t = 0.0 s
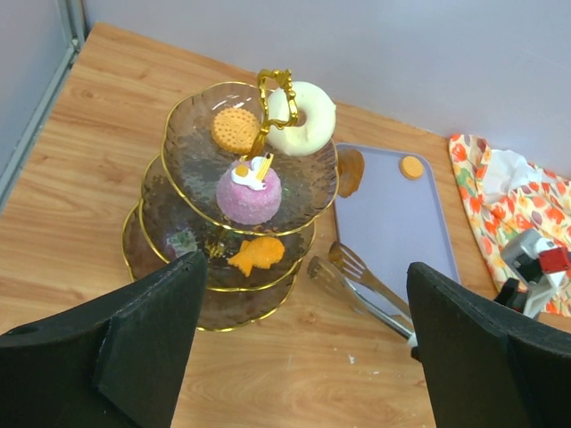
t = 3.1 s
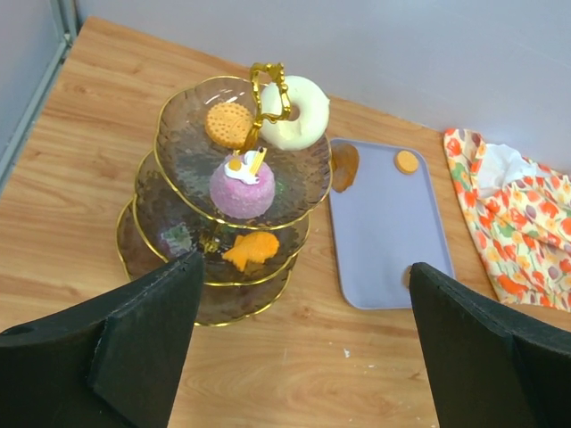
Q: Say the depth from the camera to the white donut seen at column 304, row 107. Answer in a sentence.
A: Seen from the camera, the white donut seen at column 304, row 107 lies at a depth of 13.8 in.
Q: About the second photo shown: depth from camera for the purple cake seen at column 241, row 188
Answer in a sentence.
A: The picture puts the purple cake seen at column 241, row 188 at a depth of 12.3 in.
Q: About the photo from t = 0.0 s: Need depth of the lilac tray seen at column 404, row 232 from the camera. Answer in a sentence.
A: Measured from the camera, the lilac tray seen at column 404, row 232 is 26.1 in away.
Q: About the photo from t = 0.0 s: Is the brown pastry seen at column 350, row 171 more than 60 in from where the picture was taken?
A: no
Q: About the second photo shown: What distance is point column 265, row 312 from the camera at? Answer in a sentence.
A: The picture puts point column 265, row 312 at a depth of 21.1 in.
